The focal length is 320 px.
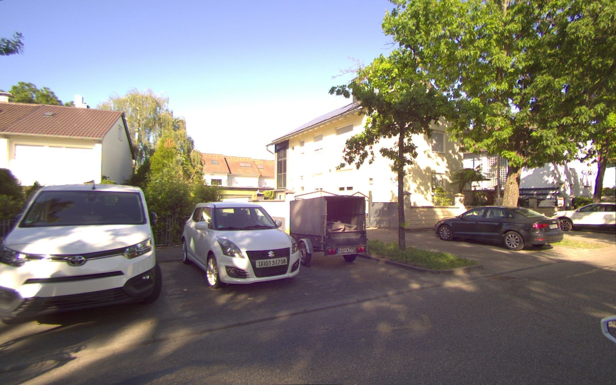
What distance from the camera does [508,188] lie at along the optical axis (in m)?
14.0

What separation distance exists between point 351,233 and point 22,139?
23.0 meters

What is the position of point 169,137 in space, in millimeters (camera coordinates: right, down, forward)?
(-12331, -4804, 27618)

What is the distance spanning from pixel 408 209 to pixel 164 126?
83.2 feet

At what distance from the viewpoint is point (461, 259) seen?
25.8 feet

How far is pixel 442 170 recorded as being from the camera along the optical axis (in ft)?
69.5

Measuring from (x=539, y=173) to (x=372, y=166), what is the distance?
68.8 ft

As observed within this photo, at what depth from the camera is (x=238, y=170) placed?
2137 inches

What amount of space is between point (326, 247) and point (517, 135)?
37.3 ft

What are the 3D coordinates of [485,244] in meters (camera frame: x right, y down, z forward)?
(5.98, 1.63, 10.77)

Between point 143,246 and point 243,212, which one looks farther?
point 243,212

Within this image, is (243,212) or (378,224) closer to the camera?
(243,212)

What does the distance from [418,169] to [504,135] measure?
6890 millimetres

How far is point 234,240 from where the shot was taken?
219 inches

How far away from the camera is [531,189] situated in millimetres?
25709

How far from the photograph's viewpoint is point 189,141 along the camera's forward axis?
1281 inches

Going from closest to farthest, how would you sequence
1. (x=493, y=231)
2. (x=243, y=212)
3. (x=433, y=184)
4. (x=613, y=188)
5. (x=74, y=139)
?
1. (x=243, y=212)
2. (x=493, y=231)
3. (x=433, y=184)
4. (x=74, y=139)
5. (x=613, y=188)

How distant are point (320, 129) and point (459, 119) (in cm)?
1280

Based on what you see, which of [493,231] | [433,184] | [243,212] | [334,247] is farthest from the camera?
[433,184]

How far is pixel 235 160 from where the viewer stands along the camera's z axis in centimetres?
5717

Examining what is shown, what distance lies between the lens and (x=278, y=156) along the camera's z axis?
2730 centimetres

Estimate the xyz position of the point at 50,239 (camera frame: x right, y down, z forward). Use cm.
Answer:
(-319, 53, 388)

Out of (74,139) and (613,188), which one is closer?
(74,139)
